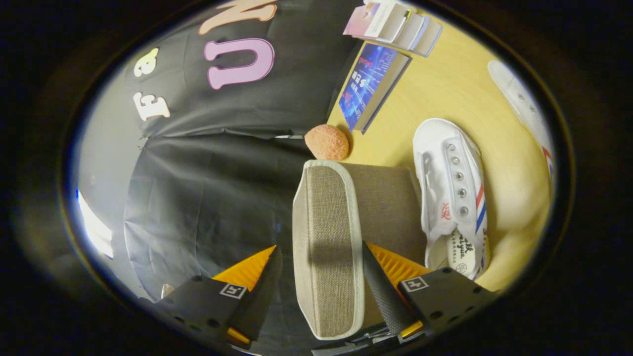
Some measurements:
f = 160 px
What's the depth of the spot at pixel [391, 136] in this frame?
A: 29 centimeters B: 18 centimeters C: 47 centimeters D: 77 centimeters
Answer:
A
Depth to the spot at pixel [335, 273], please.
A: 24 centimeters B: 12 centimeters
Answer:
B
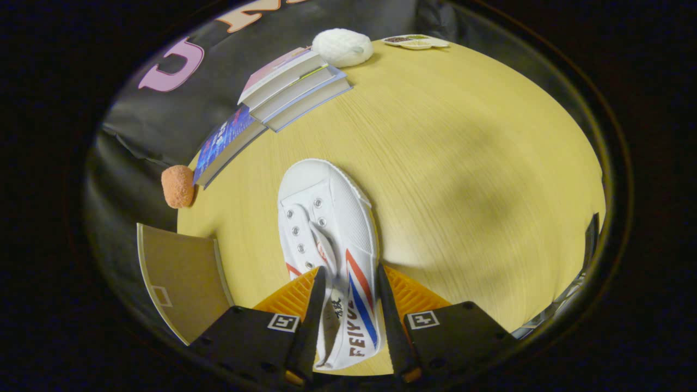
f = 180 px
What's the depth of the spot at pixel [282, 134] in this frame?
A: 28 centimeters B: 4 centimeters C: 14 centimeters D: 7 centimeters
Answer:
A
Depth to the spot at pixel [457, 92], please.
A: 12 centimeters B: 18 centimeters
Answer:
B
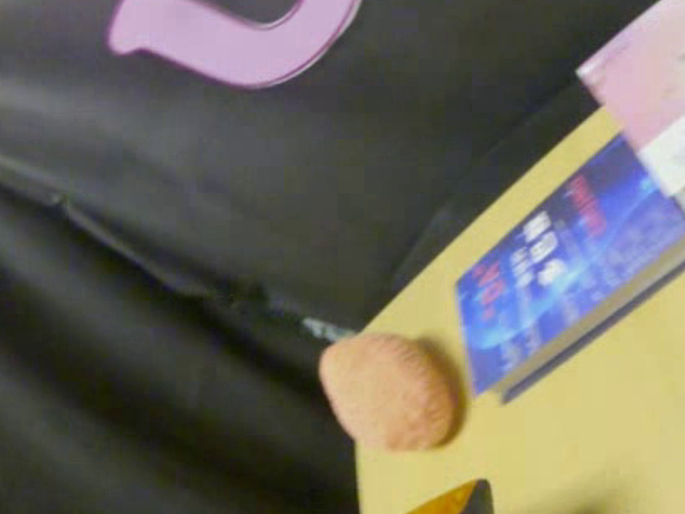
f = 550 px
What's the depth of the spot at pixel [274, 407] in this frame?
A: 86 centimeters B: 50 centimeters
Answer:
A
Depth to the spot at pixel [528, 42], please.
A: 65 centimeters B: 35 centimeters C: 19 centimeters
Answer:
A
